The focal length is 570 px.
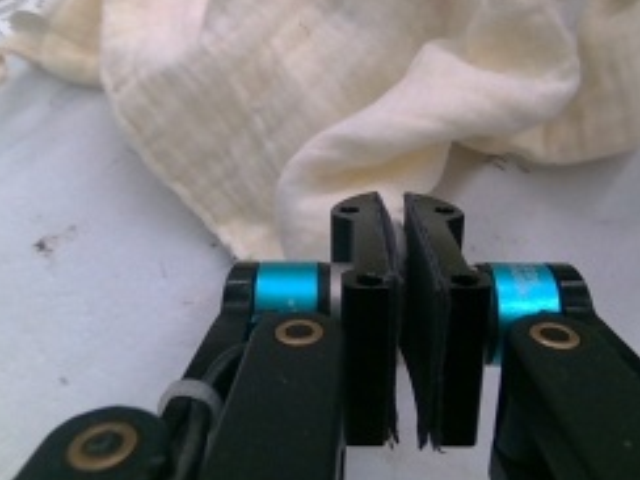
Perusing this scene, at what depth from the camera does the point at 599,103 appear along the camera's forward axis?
0.544ft

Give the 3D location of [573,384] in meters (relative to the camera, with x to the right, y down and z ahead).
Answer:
(0.028, 0.016, 0.062)

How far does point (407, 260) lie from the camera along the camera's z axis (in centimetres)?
9.5

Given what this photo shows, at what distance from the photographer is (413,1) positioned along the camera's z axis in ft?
0.477

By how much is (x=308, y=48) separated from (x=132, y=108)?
0.182 ft

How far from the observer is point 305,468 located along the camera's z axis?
5.3cm

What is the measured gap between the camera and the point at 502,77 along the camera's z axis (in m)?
0.120

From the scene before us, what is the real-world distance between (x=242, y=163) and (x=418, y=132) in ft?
0.204

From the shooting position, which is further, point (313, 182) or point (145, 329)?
point (145, 329)

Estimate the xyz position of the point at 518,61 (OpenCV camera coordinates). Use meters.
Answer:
(0.043, -0.039, 0.121)

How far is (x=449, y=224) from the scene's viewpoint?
0.310ft

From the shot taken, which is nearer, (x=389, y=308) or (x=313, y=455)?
(x=313, y=455)

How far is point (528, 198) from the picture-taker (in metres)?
0.183

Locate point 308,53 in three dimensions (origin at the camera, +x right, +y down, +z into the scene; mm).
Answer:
(-3, -53, 159)

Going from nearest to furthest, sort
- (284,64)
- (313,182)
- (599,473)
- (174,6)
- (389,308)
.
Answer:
(599,473) → (389,308) → (313,182) → (284,64) → (174,6)

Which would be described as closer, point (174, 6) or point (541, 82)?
point (541, 82)

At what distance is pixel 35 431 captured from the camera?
0.151 m

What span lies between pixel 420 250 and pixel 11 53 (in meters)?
0.184

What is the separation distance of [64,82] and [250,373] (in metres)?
0.184

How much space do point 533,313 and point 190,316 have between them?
0.369ft

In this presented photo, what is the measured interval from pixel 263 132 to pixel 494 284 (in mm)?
100

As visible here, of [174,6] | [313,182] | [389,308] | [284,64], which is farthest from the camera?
[174,6]

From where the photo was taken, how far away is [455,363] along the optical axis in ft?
0.263
